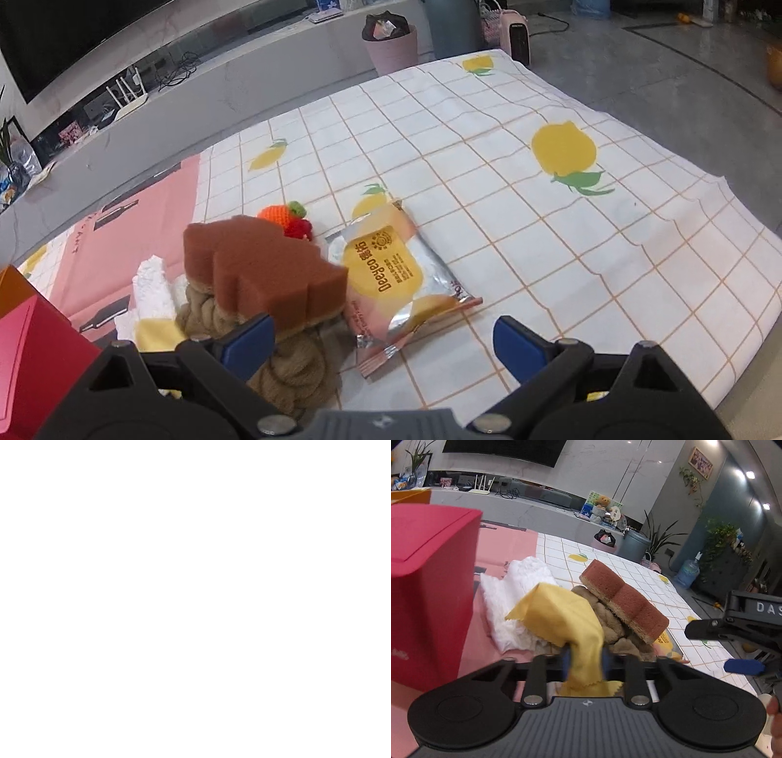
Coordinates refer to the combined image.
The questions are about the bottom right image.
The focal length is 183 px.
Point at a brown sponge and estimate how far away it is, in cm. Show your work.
Pixel: (623, 601)
Endpoints: (587, 566), (660, 634)
Span in the image = √((660 - 587)² + (634 - 566)²) = 100 px
True span ≈ 11.3 cm
Distance = focal length × true span / span in the image = 183 × 11.3 / 100 = 20.7 cm
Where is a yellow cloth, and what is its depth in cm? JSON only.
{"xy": [562, 616], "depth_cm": 14.2}
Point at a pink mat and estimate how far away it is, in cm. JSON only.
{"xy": [501, 548], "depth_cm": 32.9}
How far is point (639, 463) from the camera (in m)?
1.468
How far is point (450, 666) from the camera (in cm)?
9.9
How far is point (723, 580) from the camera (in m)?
2.448
